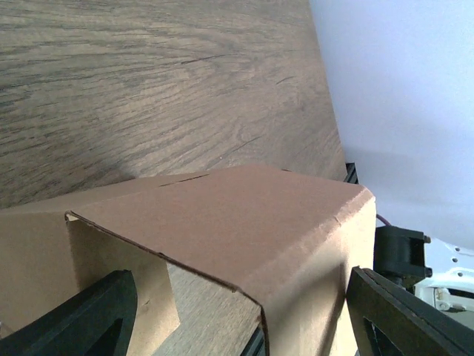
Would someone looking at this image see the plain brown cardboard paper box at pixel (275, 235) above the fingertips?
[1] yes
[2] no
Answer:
1
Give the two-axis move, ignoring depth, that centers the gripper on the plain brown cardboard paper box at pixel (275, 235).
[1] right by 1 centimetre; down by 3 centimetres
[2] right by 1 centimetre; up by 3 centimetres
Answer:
2
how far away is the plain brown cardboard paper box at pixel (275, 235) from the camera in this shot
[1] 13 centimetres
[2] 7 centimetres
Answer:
2
